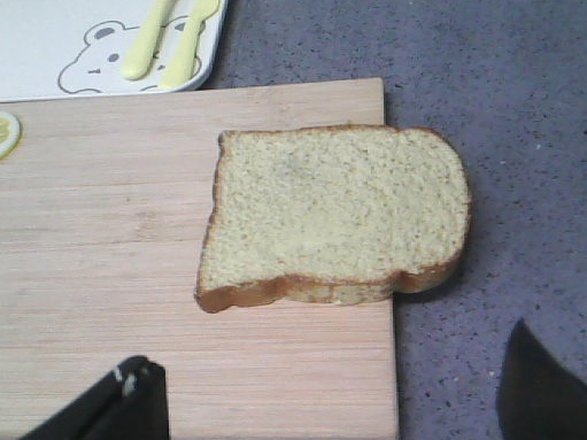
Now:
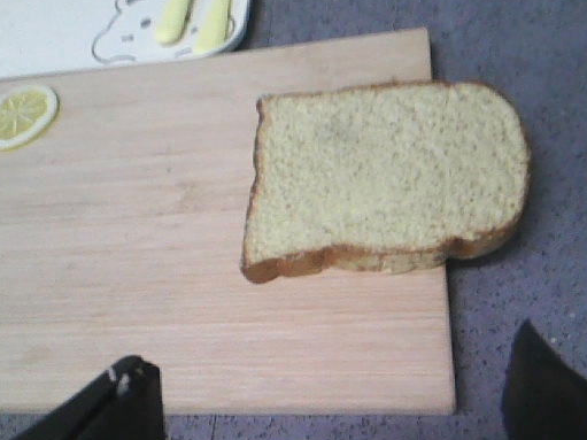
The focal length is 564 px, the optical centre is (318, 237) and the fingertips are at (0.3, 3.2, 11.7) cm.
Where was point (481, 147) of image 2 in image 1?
[427, 189]
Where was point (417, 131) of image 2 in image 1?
[369, 171]
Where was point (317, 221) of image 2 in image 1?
[271, 251]
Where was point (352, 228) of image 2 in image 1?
[304, 259]
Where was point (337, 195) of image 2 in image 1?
[291, 228]
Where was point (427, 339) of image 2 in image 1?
[373, 369]
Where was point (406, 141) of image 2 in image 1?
[358, 180]
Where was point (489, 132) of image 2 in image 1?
[435, 175]
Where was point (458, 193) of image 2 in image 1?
[405, 230]
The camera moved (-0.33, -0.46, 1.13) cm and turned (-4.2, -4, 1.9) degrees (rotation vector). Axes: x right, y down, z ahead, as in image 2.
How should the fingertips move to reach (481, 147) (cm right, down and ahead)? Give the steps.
Same point in image 1: (427, 189)
Lens distortion: small, but the point shifts too little to triangulate reliably
Estimated depth ≈ 28.0 cm
Right of the camera = (x − centre x) × depth / focal length = (481 − 318) × 28.0 / 564 = 8.1 cm
Down from the camera = (y − centre y) × depth / focal length = (147 − 237) × 28.0 / 564 = -4.5 cm
Offset = (right, down, depth) − fingertips = (8.1, -4.5, 28.0) − (0.3, 3.2, 11.7) = (7.8, -7.7, 16.3) cm
Between the fingers? no
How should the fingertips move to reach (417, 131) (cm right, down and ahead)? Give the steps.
Same point in image 1: (369, 171)
Lens distortion: small
With the camera's turn undone = (369, 171) rotated by (4.2, 4, -1.9) degrees = (407, 126)
Disparity in x = 407 − 417 = -10 px
Pixels from centre = 407 − 318 = 89 px
Depth = (focal length × move right − pixels from centre × move ahead) / disparity = (564 × (-0.33) − 89 × 1.13) / (-10) = (-186.12 − 100.57) / (-10) = -286.69 / (-10) = 28.7 cm
Right of the camera = (x − centre x) × depth / focal length = (417 − 318) × 28.7 / 564 = 5.0 cm
Down from the camera = (y − centre y) × depth / focal length = (131 − 237) × 28.7 / 564 = -5.4 cm
Offset = (right, down, depth) − fingertips = (5.0, -5.4, 28.7) − (0.3, 3.2, 11.7) = (4.7, -8.6, 17.0) cm
Between the fingers? no
